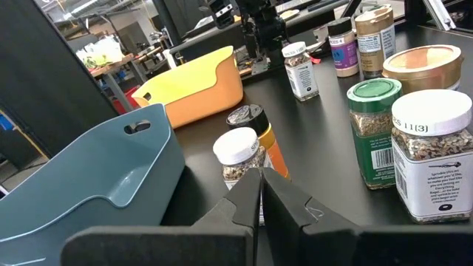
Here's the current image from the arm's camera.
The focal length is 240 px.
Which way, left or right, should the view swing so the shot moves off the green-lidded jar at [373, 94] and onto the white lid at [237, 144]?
left
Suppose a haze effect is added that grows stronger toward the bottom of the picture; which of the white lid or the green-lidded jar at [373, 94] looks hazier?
the white lid
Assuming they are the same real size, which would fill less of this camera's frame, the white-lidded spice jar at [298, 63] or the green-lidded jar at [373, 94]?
the white-lidded spice jar
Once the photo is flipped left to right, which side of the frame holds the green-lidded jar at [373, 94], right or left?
left
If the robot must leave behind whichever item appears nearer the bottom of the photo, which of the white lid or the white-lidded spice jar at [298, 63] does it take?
the white-lidded spice jar
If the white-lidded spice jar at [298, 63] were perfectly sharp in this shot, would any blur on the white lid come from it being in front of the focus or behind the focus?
in front of the focus
